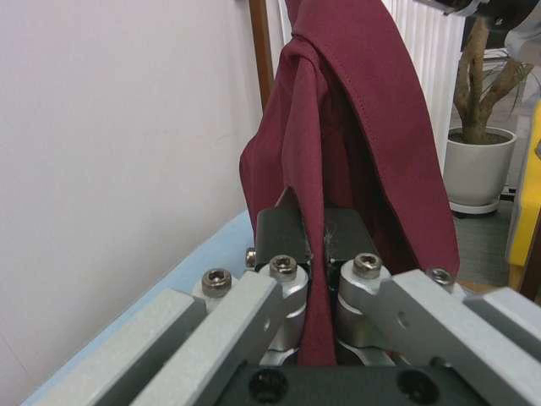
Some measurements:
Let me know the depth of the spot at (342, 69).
Approx. 174 mm.

